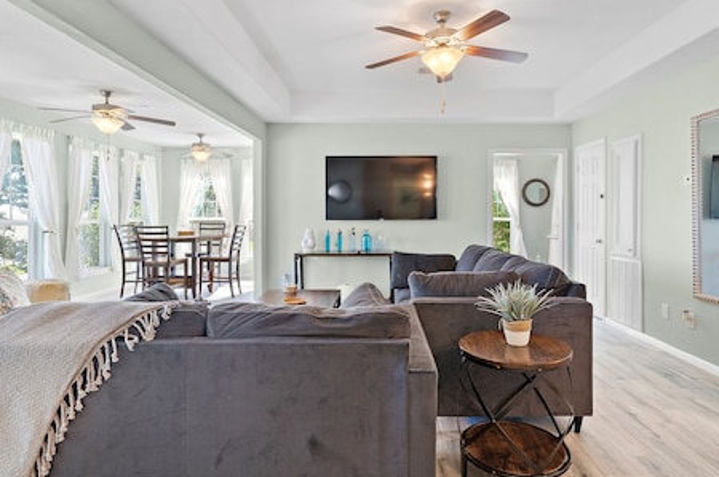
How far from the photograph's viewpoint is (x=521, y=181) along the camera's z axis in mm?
7699

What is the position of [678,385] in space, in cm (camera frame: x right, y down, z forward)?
(231, 106, 340)

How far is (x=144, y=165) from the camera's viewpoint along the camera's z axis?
822 cm

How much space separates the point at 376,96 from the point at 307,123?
40.2 inches

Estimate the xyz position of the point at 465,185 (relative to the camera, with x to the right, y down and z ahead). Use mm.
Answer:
(1430, -715, 6231)

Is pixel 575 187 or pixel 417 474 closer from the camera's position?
pixel 417 474

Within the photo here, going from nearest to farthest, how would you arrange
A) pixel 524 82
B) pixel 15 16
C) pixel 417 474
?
pixel 417 474 < pixel 15 16 < pixel 524 82

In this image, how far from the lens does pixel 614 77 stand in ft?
13.9

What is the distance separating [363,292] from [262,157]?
4269 mm

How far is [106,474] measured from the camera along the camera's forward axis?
1.71 m

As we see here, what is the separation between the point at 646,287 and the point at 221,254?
20.4 feet

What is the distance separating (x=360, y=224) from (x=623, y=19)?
380 centimetres

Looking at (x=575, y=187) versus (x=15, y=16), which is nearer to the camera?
(x=15, y=16)

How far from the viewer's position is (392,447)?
5.48ft

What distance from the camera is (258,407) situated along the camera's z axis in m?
1.69

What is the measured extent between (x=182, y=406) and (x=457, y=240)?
16.4 ft

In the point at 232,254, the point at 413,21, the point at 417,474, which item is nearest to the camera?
the point at 417,474

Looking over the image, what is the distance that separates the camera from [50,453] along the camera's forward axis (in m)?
1.68

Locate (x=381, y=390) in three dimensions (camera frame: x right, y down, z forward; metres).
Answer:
(0.08, 0.52, 1.67)

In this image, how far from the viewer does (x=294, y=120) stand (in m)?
6.04

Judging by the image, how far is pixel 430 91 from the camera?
18.8 ft

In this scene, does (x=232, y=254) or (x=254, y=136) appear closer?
(x=254, y=136)

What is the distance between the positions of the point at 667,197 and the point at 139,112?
577cm
